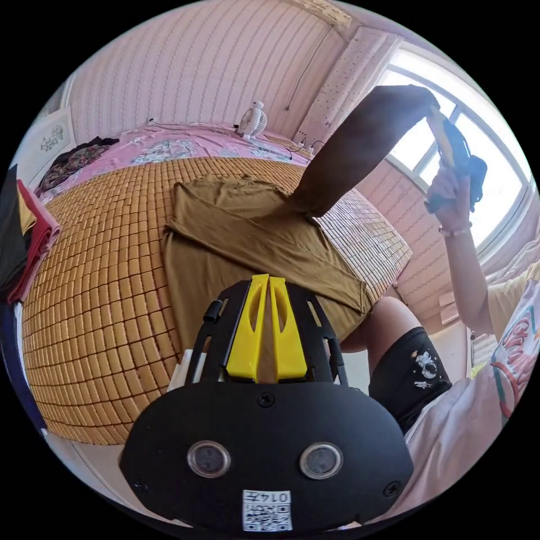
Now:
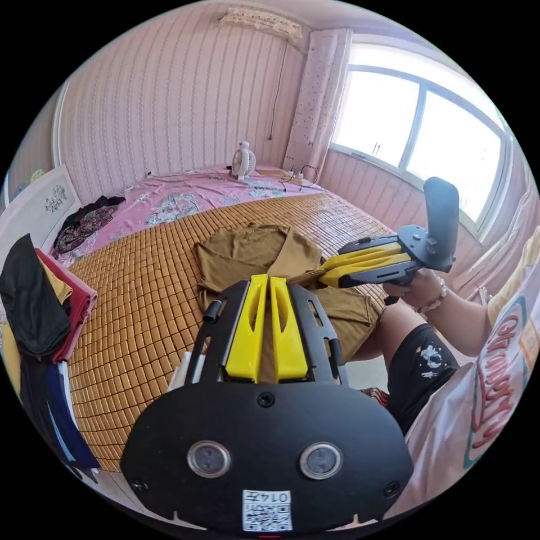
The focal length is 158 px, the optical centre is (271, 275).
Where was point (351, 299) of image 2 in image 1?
[345, 280]
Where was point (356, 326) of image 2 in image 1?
[347, 312]
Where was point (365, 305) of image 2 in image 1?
[360, 291]
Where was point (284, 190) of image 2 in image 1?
[290, 158]
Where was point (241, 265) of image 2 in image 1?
[223, 214]
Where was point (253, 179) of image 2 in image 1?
[259, 141]
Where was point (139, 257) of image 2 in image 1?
[112, 192]
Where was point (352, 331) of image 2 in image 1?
[342, 316]
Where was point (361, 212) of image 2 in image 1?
[366, 201]
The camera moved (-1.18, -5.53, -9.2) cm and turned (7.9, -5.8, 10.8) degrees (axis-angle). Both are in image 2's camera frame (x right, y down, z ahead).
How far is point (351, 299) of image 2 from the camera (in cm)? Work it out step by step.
In image 1: (345, 280)
Lens distortion: too large to triangulate
Depth by eye ≈ 48.8 cm
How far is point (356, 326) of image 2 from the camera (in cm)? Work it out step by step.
In image 1: (347, 312)
Lens distortion: too large to triangulate
Depth by eye ≈ 42.7 cm
